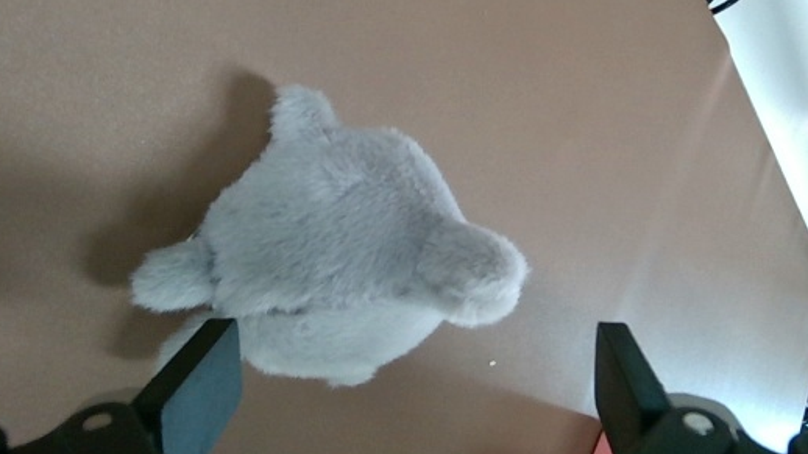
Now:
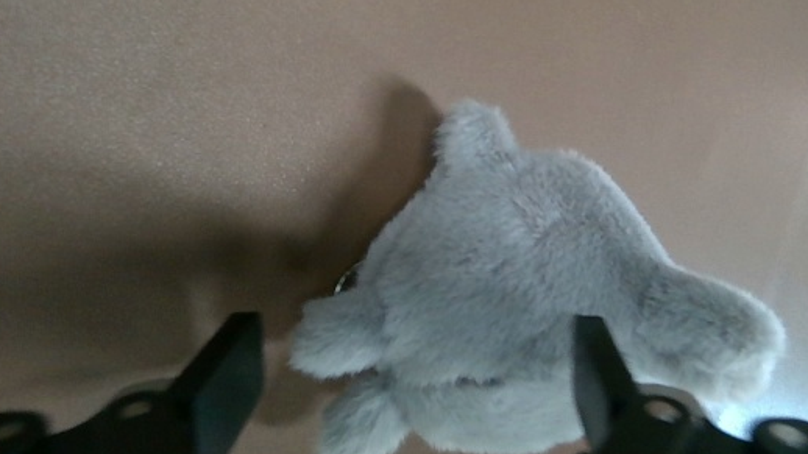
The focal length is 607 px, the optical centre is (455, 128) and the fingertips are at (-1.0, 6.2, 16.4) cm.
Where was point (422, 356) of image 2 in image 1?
[241, 292]
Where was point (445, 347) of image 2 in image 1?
[257, 283]
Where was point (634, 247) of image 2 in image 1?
[424, 204]
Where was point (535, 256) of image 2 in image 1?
[336, 210]
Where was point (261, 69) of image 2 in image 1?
[108, 58]
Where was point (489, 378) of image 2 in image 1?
[294, 308]
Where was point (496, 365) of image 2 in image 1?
[299, 297]
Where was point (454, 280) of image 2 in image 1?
[266, 229]
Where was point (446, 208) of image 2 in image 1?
[267, 173]
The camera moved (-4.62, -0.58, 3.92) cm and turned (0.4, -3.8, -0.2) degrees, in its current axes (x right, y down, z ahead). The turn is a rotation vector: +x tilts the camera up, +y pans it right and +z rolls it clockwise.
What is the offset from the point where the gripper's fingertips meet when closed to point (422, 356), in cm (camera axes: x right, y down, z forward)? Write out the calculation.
In image 1: (241, 292)
Lens distortion: small
Without the rotation = (241, 292) rotated by (-0.4, 3.8, 0.2) degrees = (284, 292)
Disparity in x = 284 − 422 = -138 px
Pixels from centre = 284 − 455 = -171 px
Depth = (focal length × move right − pixels from centre × move ahead) / disparity = (607 × (-4.62) − (-171) × 3.92) / (-138) = (-2804.34 − (-670.32)) / (-138) = -2134.02 / (-138) = 15.5 cm
Right of the camera = (x − centre x) × depth / focal length = (422 − 455) × 15.5 / 607 = -0.8 cm
Down from the camera = (y − centre y) × depth / focal length = (356 − 128) × 15.5 / 607 = 5.8 cm
From the fingertips = (right, down, depth) − fingertips = (-0.8, 5.8, 15.5) − (-1.0, 6.2, 16.4) = (0.2, -0.4, -0.9) cm
Would closing now pinch that exact spot? yes
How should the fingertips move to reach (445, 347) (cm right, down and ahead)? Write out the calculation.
In image 1: (257, 283)
Lens distortion: small
Without the rotation = (257, 283) rotated by (-0.4, 3.8, 0.2) degrees = (300, 284)
Disparity in x = 300 − 445 = -145 px
Pixels from centre = 300 − 455 = -155 px
Depth = (focal length × move right − pixels from centre × move ahead) / disparity = (607 × (-4.62) − (-155) × 3.92) / (-145) = (-2804.34 − (-607.6)) / (-145) = -2196.74 / (-145) = 15.1 cm
Right of the camera = (x − centre x) × depth / focal length = (445 − 455) × 15.1 / 607 = -0.2 cm
Down from the camera = (y − centre y) × depth / focal length = (347 − 128) × 15.1 / 607 = 5.4 cm
From the fingertips = (right, down, depth) − fingertips = (-0.2, 5.4, 15.1) − (-1.0, 6.2, 16.4) = (0.8, -0.8, -1.3) cm
Would closing now pinch that exact spot? yes
